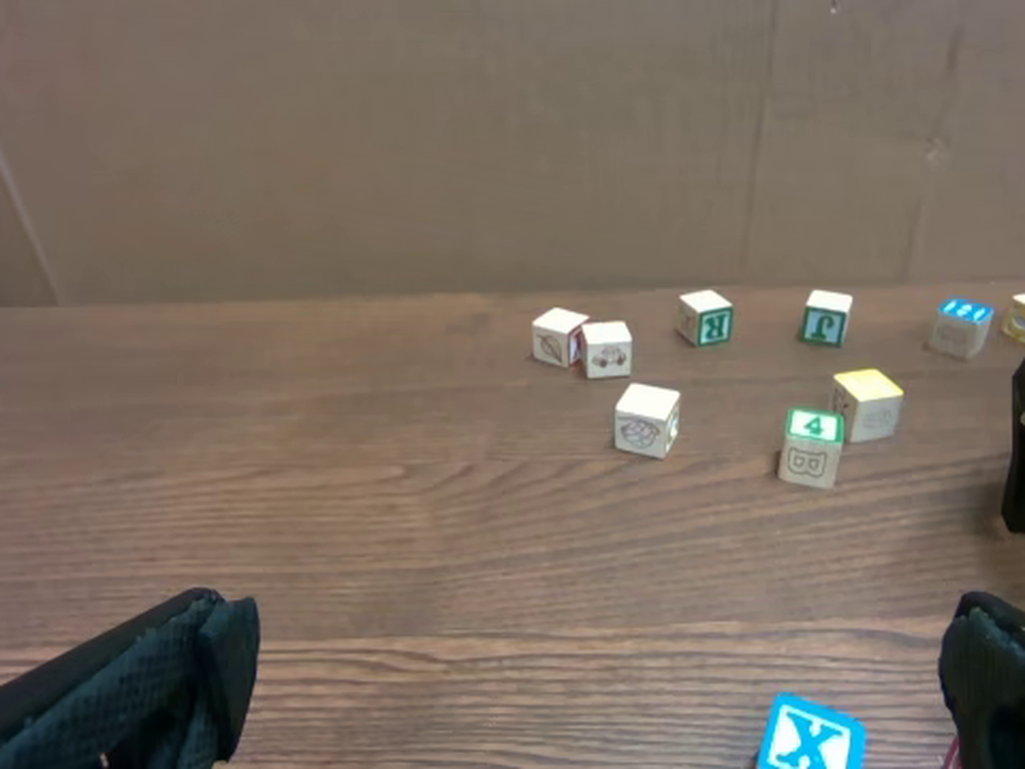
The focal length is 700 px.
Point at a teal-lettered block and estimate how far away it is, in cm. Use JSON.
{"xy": [814, 735], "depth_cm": 22.2}
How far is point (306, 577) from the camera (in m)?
0.326
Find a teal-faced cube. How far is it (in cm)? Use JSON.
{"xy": [705, 310], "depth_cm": 50.5}
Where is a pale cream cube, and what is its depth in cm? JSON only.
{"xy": [648, 404], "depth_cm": 39.5}
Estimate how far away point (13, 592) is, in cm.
32.0
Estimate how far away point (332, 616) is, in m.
0.306
